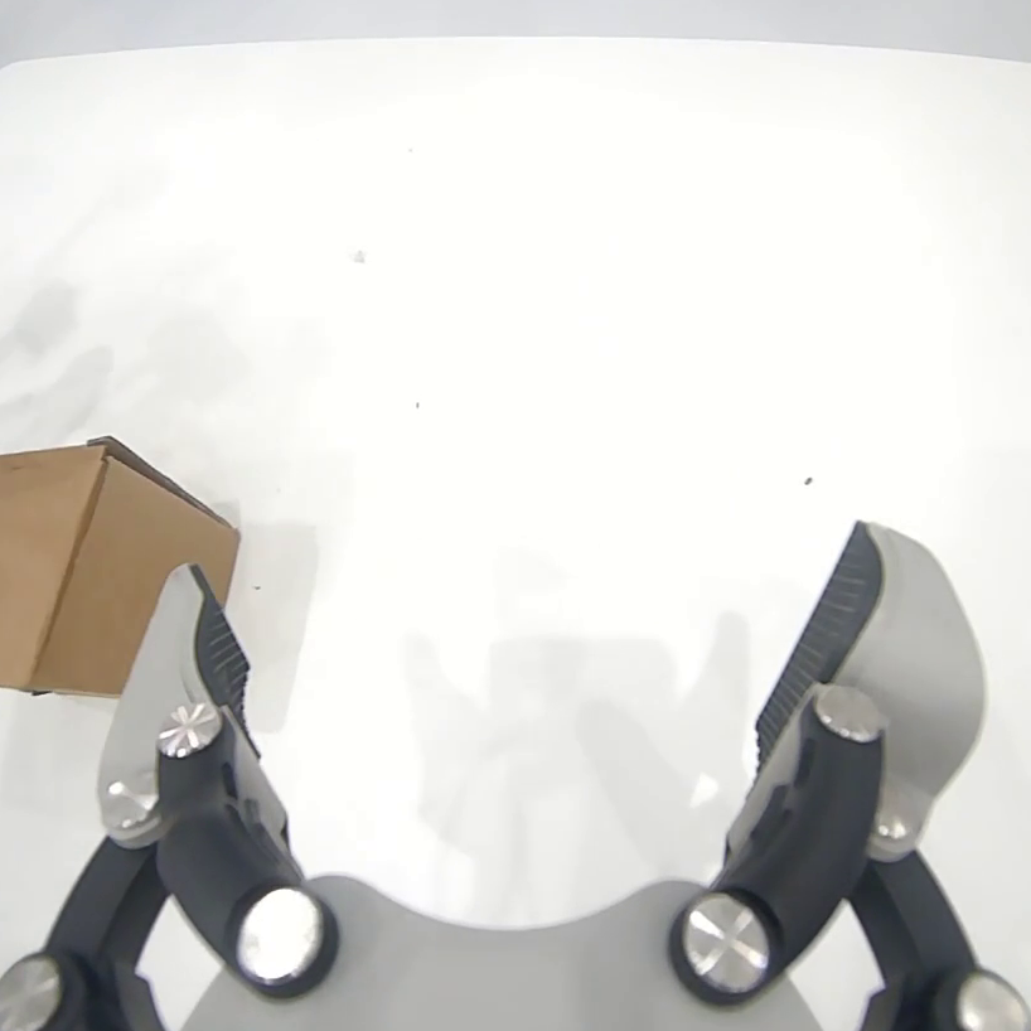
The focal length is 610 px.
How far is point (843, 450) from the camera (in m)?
0.239
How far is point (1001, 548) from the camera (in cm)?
21.4
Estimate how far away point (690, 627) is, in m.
0.227
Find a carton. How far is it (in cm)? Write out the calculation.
Location: (38, 574)
Endpoints: (52, 691), (76, 445)
Size in pixels = sqrt((76 - 52)**2 + (691 - 445)**2) = 247 px
True size ~ 8.2 cm
Distance = focal length * true size / size in pixels = 610 * 8.2 / 247 = 20.3 cm
